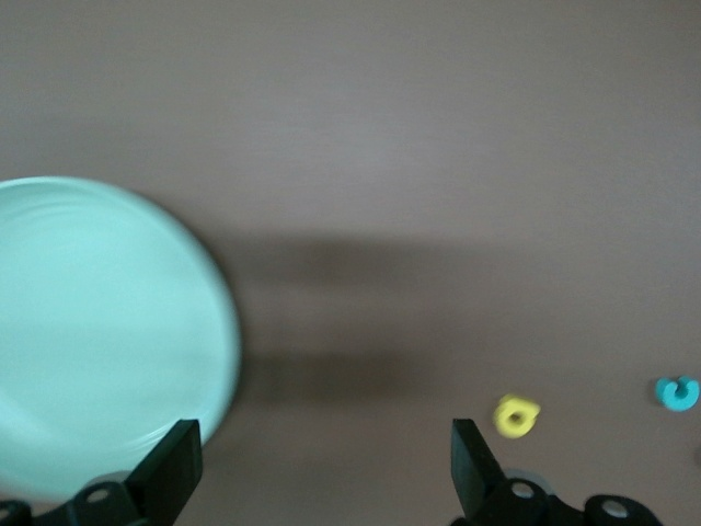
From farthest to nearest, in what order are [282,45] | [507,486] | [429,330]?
[429,330] → [282,45] → [507,486]

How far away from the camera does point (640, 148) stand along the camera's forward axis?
26.4 cm

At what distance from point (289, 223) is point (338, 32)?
11.7 cm

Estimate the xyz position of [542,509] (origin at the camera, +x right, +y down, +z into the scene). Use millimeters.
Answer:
(44, 56, 97)

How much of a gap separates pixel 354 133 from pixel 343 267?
83 millimetres

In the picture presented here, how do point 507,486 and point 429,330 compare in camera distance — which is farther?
point 429,330

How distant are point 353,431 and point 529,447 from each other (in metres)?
0.124

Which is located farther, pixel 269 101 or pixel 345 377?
pixel 345 377

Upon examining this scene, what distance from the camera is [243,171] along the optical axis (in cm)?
26.1

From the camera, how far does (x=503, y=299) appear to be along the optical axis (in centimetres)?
27.8

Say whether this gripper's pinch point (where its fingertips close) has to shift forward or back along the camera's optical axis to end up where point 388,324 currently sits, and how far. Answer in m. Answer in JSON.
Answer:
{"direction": "forward", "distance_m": 0.114}

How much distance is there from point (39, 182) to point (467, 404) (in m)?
0.293

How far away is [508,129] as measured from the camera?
0.260 metres

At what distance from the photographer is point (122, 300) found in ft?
0.868

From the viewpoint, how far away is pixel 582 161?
0.868 ft

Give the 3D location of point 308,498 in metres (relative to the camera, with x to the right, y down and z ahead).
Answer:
(-0.032, 0.162, 0.296)

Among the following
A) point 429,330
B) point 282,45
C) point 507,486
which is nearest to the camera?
point 507,486

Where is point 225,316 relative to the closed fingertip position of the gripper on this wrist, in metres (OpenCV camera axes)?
(-0.068, -0.033, 0.092)

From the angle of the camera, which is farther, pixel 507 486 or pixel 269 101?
pixel 269 101

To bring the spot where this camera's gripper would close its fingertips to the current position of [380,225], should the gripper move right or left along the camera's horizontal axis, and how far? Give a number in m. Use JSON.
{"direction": "right", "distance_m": 0.027}

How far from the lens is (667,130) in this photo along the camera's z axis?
10.35 inches

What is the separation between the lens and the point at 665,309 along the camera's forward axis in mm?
281

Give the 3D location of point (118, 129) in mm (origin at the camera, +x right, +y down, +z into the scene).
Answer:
(-142, -83, 255)

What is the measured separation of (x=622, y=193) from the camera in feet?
0.881

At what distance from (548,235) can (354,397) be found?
165mm

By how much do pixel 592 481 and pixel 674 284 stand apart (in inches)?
5.88

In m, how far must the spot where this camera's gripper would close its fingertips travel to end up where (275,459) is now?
0.151
